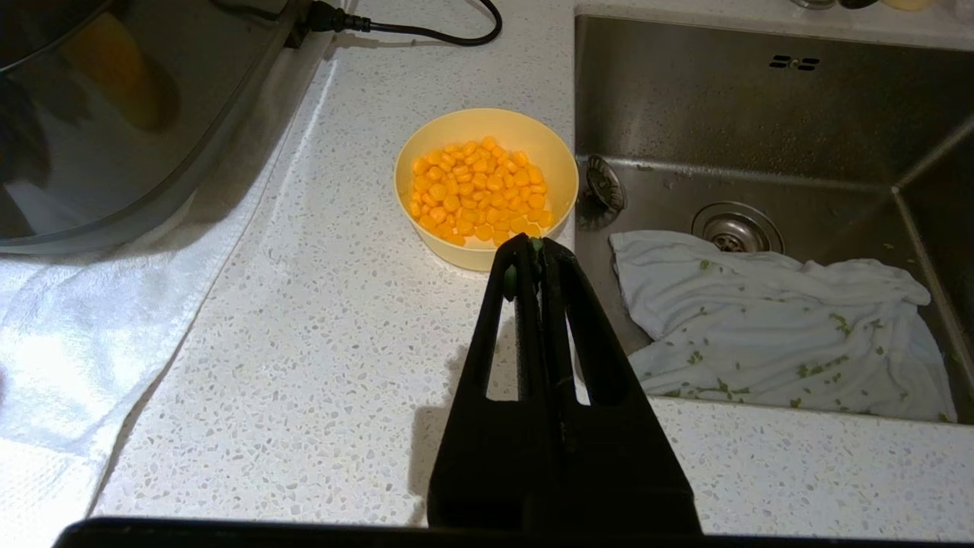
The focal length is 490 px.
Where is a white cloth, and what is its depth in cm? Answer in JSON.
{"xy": [779, 332], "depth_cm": 54.2}
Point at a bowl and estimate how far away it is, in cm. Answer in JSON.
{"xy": [519, 132], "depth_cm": 34.1}
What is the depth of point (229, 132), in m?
0.340
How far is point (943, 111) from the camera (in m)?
0.565
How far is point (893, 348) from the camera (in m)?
0.556
